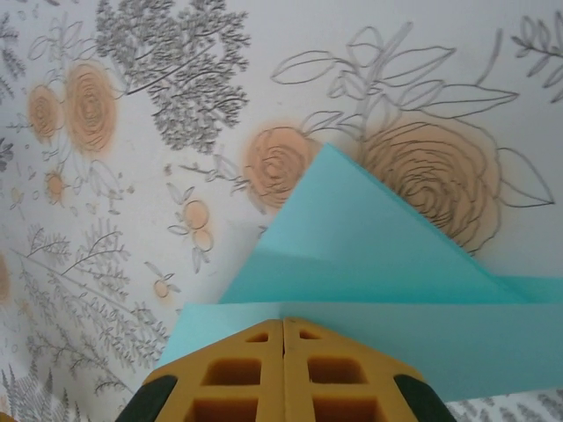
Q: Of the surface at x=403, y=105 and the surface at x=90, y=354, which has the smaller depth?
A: surface at x=403, y=105
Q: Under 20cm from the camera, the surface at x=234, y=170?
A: yes
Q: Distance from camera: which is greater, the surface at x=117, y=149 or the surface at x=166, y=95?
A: surface at x=117, y=149
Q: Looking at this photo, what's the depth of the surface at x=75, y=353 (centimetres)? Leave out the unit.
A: 20.3
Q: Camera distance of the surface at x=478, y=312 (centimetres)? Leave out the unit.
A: 6.7
